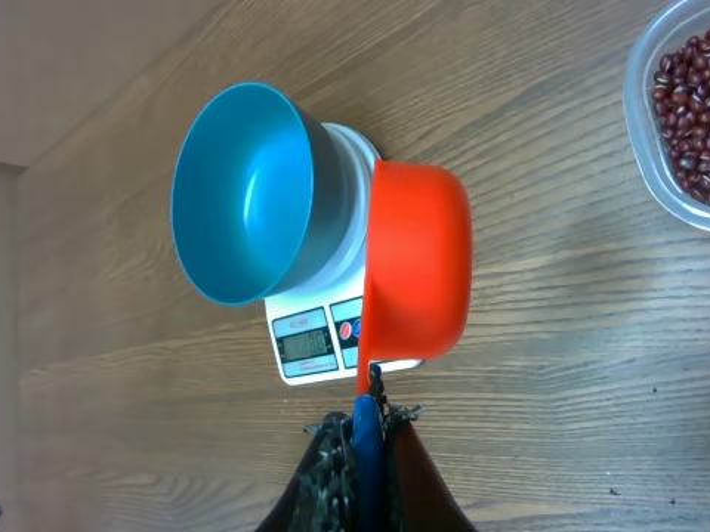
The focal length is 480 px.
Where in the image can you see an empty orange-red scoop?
(416, 266)

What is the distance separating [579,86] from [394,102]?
0.489 ft

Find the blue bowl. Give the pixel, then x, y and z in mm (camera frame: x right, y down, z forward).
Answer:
[244,192], at (-99, -66, 439)

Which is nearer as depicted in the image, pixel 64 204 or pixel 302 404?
pixel 302 404

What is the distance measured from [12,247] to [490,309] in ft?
3.098

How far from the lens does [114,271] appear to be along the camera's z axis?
2.262 feet

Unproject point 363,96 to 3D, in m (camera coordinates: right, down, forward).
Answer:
(0.008, -0.149, 0.421)

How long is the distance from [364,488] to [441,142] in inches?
13.14

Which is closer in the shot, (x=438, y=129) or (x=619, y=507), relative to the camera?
(x=619, y=507)

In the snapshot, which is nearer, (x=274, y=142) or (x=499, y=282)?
(x=499, y=282)

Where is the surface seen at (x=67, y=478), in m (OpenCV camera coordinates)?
(-0.440, 0.326, 0.757)

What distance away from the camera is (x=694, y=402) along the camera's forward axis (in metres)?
0.260

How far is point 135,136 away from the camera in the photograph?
67.0cm

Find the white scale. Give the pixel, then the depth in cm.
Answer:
(314, 340), 41.9 cm

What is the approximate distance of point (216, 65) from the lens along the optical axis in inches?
22.02

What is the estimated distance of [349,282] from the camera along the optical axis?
1.279 feet

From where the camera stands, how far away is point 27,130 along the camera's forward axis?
795 millimetres

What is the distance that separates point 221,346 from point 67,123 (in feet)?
1.688

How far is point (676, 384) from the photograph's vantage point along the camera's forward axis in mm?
266

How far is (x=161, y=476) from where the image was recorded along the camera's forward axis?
0.594 m
